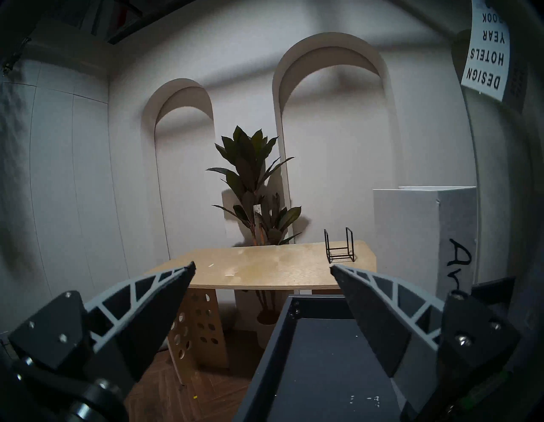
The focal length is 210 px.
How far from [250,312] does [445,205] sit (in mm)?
1708

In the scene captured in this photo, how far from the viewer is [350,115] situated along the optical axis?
1459 mm

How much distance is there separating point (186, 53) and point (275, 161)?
50.20 inches

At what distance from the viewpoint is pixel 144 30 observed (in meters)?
1.693

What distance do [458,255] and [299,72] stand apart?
1.779 m

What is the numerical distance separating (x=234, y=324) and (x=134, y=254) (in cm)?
119.7

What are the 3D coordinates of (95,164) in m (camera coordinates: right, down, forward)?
(-1.605, -0.423, 1.718)

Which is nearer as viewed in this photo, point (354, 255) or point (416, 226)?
point (416, 226)

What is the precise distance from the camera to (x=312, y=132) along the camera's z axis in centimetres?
155.2

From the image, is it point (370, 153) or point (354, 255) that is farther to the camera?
point (370, 153)

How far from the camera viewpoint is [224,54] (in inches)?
58.77

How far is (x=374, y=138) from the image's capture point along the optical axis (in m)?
1.426

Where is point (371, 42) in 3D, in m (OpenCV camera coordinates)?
(0.707, -1.137, 1.192)

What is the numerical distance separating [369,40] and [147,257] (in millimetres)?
2555

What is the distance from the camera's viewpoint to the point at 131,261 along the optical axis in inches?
77.37

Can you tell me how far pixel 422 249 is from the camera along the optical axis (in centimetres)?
17.6

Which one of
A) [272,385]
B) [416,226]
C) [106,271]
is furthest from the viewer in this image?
[106,271]

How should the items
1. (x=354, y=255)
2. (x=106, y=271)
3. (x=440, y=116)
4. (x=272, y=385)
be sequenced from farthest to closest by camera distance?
(x=106, y=271) > (x=440, y=116) > (x=354, y=255) > (x=272, y=385)

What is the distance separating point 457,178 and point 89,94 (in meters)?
3.077

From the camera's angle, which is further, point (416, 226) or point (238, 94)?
point (238, 94)

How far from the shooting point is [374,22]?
116.4cm

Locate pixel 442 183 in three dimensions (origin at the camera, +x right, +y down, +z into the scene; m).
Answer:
(1.107, -0.168, 1.165)

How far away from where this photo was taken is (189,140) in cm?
184.9
